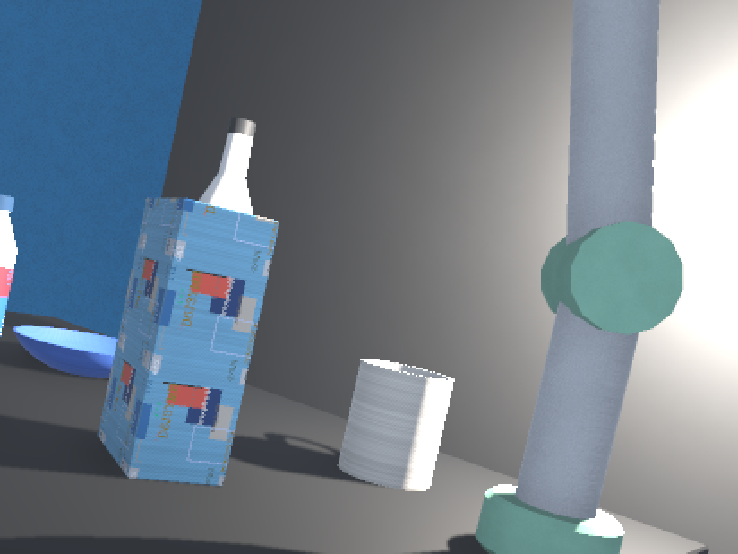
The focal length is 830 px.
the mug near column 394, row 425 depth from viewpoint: 24 in.
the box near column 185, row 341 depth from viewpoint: 19 in.
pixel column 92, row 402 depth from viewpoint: 27 in.
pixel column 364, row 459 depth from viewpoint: 25 in.
